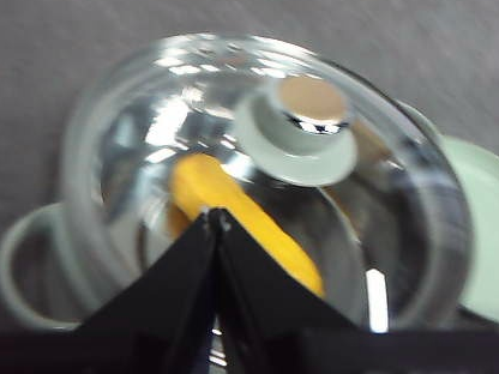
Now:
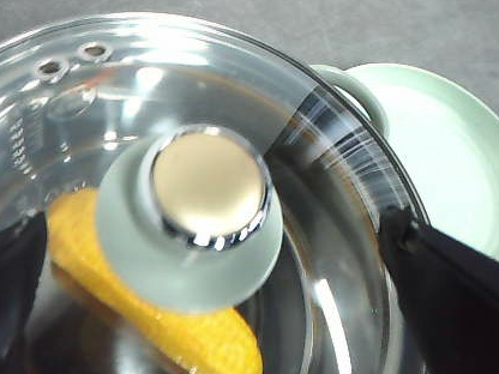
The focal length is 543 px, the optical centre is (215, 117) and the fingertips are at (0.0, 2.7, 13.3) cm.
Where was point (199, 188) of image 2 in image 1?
[305, 104]
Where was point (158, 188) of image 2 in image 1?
[281, 100]
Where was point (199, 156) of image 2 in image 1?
[306, 88]
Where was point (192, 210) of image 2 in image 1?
[301, 113]
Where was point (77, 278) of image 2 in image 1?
[187, 212]
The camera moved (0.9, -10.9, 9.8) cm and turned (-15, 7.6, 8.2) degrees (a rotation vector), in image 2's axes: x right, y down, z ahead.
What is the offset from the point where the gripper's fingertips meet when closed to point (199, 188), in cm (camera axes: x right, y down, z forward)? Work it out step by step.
In image 1: (305, 104)
Lens distortion: small
With the camera's turn undone = (305, 104) rotated by (15, -7.6, -8.2) degrees = (221, -49)
Shift in y = -49 - 188 = -237 px
Pixels from centre = -49 - 117 = -166 px
Depth = (focal length · move down - pixels from centre · move ahead) / shift = (543 · (-10.9) - (-166) · 9.8) / (-237) = (-5918.7 - (-1626.8)) / (-237) = -4291.9 / (-237) = 18.1 cm
Right of the camera = (x - centre x) · depth / focal length = (199 - 215) · 18.1 / 543 = -0.5 cm
Down from the camera = (y - centre y) · depth / focal length = (188 - 117) · 18.1 / 543 = 2.4 cm
Offset = (right, down, depth) - fingertips = (-0.5, 2.4, 18.1) - (0.0, 2.7, 13.3) = (-0.5, -0.3, 4.8) cm
Would the fingertips close on that exact spot? no
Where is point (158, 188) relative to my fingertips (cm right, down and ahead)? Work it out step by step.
In image 1: (281, 100)
Lens distortion: small
With the camera's turn undone = (281, 100) rotated by (15, -7.6, -8.2) degrees = (196, -50)
Shift in y = -50 - 188 = -238 px
Pixels from centre = -50 - 117 = -167 px
Depth = (focal length · move down - pixels from centre · move ahead) / shift = (543 · (-10.9) - (-167) · 9.8) / (-238) = (-5918.7 - (-1636.6)) / (-238) = -4282.1 / (-238) = 18.0 cm
Right of the camera = (x - centre x) · depth / focal length = (158 - 215) · 18.0 / 543 = -1.9 cm
Down from the camera = (y - centre y) · depth / focal length = (188 - 117) · 18.0 / 543 = 2.4 cm
Offset = (right, down, depth) - fingertips = (-1.9, 2.4, 18.0) - (0.0, 2.7, 13.3) = (-1.9, -0.3, 4.7) cm
Would the fingertips close on that exact spot? no
